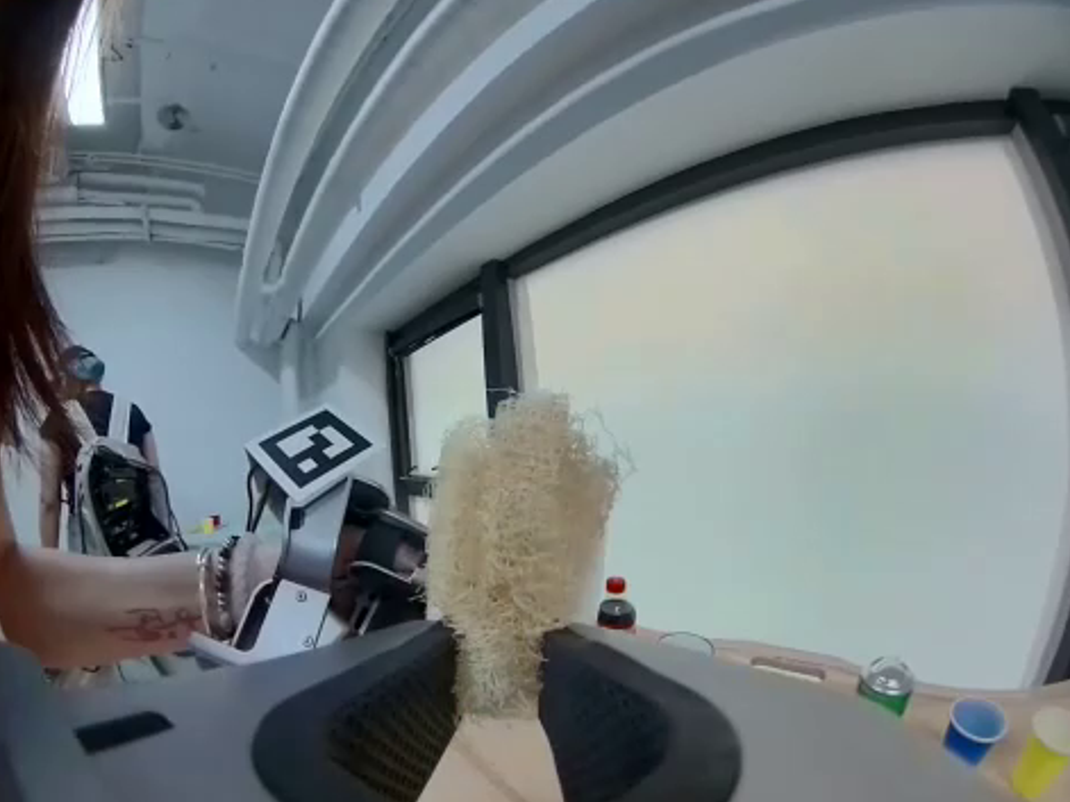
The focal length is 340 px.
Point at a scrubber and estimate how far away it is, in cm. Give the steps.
Location: (512, 541)
Endpoints: (428, 537), (595, 576)
Size in the image = sqrt((595 - 428)**2 + (576 - 537)**2) = 171 px
Real size ~ 5.5 cm
Distance from the camera = focal length * real size / size in the image = 340 * 5.5 / 171 = 10.9 cm
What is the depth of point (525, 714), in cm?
9.8
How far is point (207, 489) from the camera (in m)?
1.844
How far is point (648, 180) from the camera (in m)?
0.751
